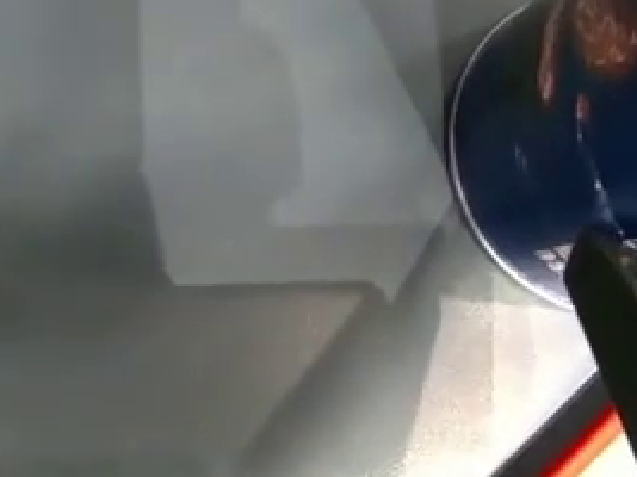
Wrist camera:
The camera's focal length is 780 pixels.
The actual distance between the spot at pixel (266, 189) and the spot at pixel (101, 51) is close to 4.2 cm.
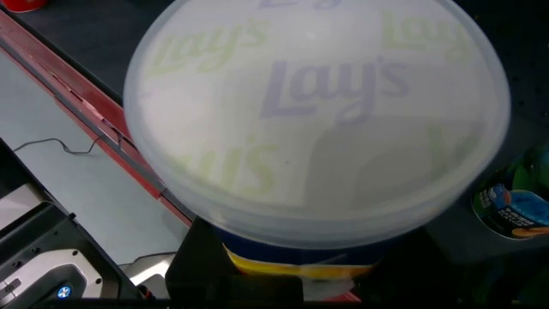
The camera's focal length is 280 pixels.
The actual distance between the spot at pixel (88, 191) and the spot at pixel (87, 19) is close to 103.5 cm.
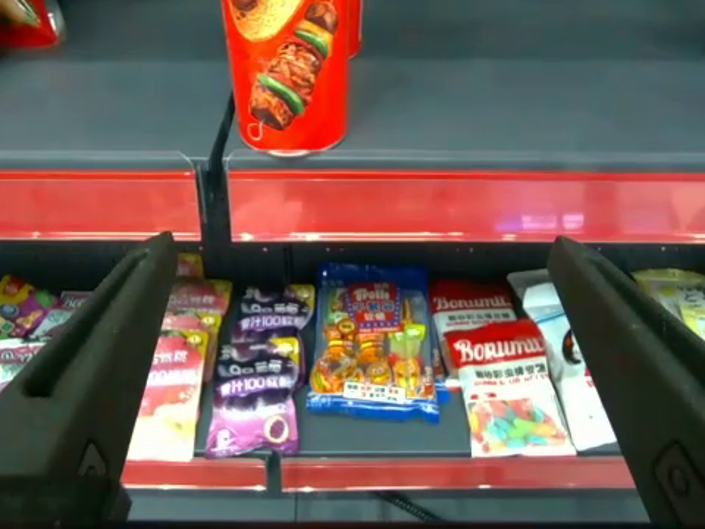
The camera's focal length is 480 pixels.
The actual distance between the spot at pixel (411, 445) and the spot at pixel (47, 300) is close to 56.5 cm.
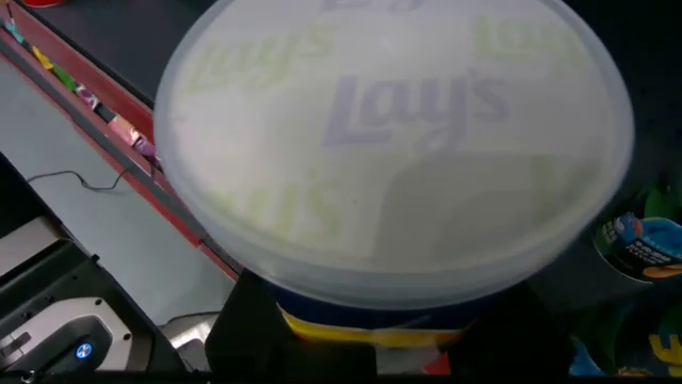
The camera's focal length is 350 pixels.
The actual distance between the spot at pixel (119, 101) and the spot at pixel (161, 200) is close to 93.0 cm.
